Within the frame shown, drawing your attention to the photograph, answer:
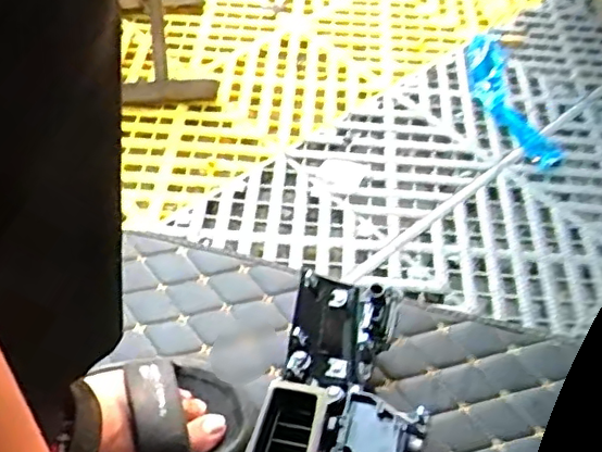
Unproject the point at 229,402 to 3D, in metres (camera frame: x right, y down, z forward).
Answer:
(-0.064, 0.159, 0.577)

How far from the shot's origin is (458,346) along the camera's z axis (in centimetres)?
64.1

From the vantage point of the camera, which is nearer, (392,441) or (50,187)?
(50,187)

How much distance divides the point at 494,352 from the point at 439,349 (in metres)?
0.056

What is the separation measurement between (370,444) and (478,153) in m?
0.465

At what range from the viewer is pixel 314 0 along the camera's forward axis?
105.9 cm

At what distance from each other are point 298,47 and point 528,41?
0.367 meters

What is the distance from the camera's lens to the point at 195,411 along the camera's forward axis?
22.35 inches

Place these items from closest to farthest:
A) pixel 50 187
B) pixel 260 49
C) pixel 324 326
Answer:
pixel 50 187
pixel 324 326
pixel 260 49

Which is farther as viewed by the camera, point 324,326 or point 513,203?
point 513,203

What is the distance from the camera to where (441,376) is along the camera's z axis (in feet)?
2.040

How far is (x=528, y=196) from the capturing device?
807mm

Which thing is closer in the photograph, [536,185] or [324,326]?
[324,326]

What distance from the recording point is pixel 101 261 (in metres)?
0.446

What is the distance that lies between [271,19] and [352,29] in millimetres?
134

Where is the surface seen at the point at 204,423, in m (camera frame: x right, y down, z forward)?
(-0.084, 0.172, 0.559)

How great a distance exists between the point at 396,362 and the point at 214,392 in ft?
0.589

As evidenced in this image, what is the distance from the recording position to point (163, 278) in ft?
2.236

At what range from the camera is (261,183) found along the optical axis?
0.804 metres

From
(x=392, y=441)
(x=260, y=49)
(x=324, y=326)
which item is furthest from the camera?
(x=260, y=49)

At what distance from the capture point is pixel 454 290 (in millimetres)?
709

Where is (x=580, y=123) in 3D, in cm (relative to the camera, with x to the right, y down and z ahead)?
(39.0, -14.3, 89.2)

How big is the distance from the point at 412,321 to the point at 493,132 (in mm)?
352
